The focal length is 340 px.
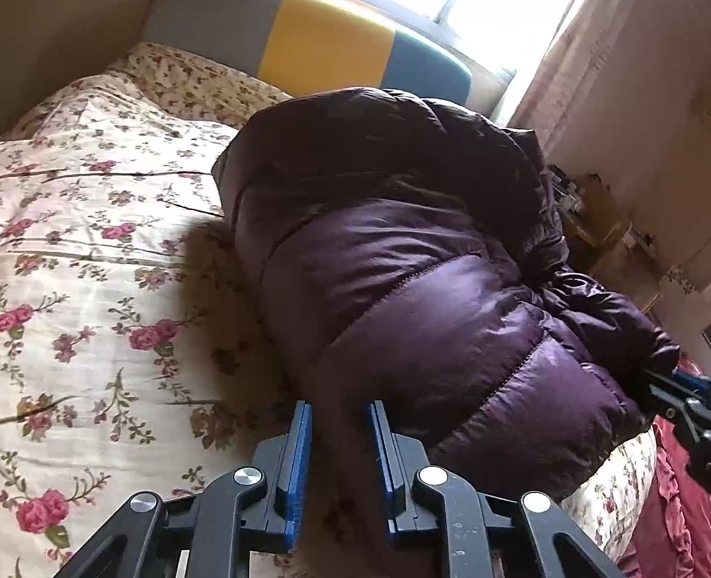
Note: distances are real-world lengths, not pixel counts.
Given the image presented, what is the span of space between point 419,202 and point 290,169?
0.076 meters

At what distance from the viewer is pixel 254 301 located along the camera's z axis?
0.793ft

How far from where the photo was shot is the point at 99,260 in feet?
0.650

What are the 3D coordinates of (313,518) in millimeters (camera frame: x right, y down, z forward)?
(-20, 112, 141)

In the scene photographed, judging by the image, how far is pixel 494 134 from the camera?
192mm

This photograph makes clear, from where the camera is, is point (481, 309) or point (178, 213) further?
point (178, 213)

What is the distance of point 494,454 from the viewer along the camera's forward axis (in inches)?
3.90

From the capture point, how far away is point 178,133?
20.54 inches

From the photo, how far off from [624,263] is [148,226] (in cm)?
225.0

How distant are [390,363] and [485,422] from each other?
0.040 m

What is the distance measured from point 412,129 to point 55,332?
0.795 ft

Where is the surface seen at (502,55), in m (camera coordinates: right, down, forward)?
(0.697, -1.121, 1.241)

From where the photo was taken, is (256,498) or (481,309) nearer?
(256,498)

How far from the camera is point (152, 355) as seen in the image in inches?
6.68

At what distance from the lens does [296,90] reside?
0.882 m

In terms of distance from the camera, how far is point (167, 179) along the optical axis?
1.010ft

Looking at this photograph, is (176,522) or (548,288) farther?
(548,288)

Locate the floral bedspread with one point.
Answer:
(34, 267)
